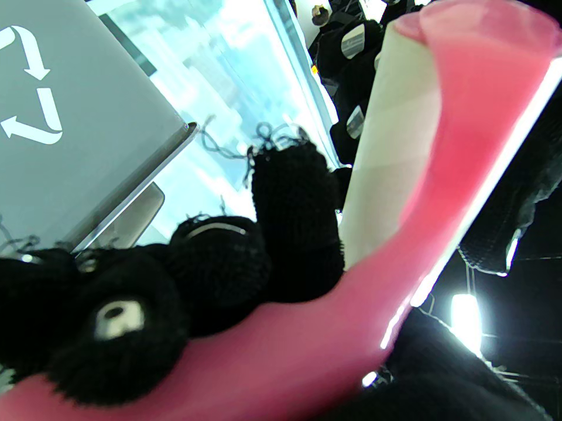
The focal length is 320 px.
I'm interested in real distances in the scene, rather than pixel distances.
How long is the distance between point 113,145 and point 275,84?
83.6cm

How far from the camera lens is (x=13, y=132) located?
19.0 cm

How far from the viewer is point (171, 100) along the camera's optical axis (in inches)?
24.57

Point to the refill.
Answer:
[391, 152]

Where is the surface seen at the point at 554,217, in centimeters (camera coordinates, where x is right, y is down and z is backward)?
(206.1, 5.6, -254.5)

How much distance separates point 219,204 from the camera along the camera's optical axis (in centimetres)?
65.3

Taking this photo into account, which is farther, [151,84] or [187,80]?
[187,80]

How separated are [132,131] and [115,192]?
5.2cm

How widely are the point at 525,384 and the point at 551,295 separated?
62.8 centimetres

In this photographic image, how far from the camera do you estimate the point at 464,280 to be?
9.037 feet

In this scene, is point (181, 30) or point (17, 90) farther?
point (181, 30)

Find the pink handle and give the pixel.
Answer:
(302, 333)

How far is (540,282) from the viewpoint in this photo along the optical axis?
239.3 centimetres

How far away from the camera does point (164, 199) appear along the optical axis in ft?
1.797

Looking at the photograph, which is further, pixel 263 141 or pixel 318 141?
pixel 318 141

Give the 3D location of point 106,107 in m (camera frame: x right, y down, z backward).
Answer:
(-0.131, -0.078, -0.232)

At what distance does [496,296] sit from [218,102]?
267.8 cm

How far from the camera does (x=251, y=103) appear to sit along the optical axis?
0.860 meters

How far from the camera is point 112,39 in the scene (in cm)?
24.4
